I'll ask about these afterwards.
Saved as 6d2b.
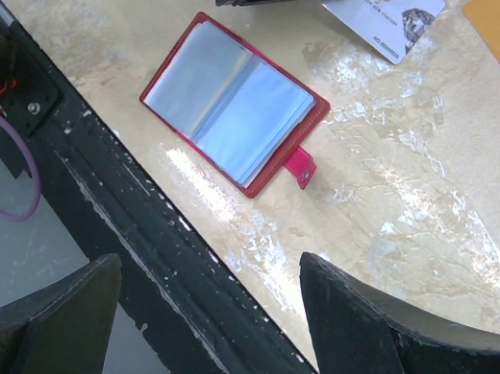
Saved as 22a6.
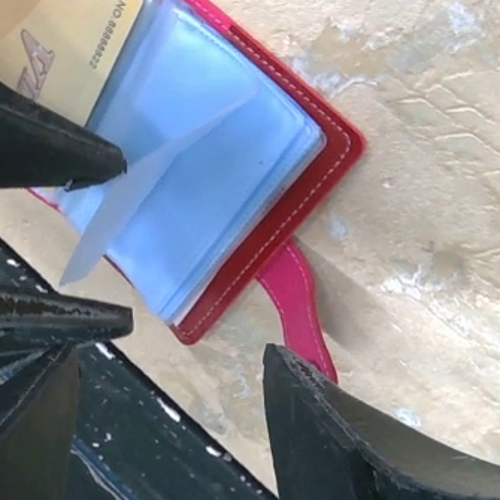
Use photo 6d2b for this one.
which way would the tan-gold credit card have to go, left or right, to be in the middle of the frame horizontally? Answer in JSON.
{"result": "left"}
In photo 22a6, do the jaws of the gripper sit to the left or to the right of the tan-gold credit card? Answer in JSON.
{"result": "right"}
